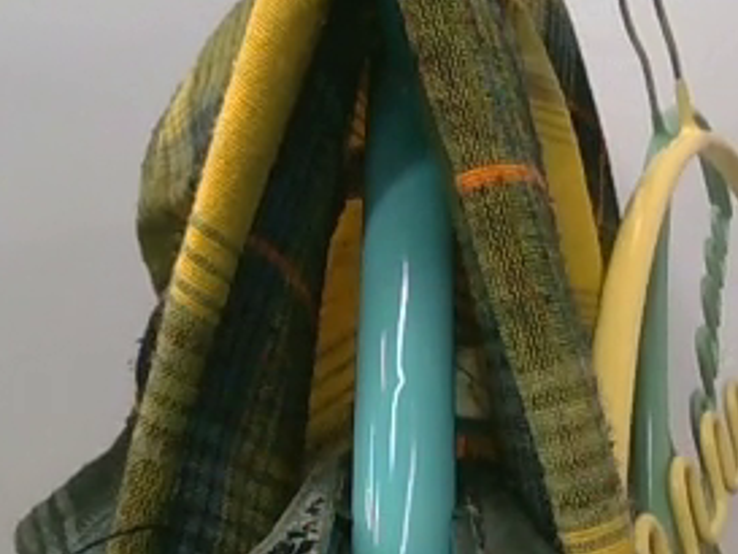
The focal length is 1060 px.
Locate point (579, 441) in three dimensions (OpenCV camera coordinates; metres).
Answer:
(0.024, 0.019, 0.118)

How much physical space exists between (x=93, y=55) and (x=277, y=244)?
0.698 m

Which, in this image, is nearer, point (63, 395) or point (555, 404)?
point (555, 404)

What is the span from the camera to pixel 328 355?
14.1 centimetres

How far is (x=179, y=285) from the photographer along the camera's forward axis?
12.7cm

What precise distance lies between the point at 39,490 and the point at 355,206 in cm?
68.9

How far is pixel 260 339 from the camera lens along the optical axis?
0.437ft

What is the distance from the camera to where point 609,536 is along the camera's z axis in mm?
116

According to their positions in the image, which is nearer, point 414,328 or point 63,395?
point 414,328

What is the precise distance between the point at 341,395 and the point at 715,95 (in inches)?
26.44

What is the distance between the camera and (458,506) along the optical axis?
120mm

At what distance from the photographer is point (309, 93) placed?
134mm

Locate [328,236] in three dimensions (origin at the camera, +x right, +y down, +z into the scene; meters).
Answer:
(-0.005, -0.005, 0.138)

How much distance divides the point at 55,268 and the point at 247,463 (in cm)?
67.3

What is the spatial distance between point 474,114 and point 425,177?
0.014 metres

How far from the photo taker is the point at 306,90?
0.133m

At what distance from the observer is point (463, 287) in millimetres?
131

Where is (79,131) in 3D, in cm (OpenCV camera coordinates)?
(-20.7, -10.4, 78.3)

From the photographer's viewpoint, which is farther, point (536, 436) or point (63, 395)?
point (63, 395)

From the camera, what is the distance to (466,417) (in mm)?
131
